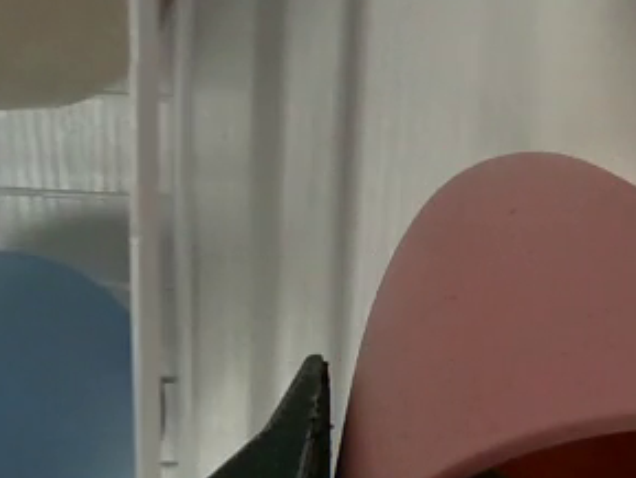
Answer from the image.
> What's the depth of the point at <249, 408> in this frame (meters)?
0.29 m.
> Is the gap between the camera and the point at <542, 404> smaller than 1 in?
No.
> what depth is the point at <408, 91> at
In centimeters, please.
27 cm.
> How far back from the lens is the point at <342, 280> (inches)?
11 in.
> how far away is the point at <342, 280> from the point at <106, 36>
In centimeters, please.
12 cm.
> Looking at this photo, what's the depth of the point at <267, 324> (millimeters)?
285 mm.
